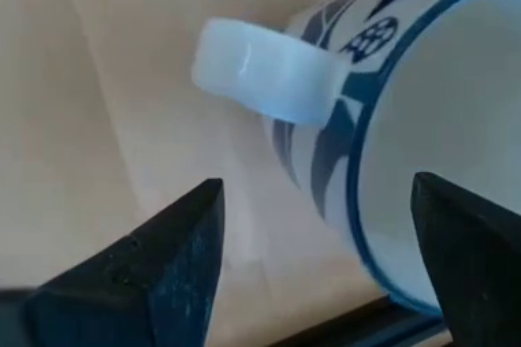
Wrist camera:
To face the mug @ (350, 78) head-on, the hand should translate 0.8cm right and 3.2cm up.
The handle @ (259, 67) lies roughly 3.6cm from the fingertips.
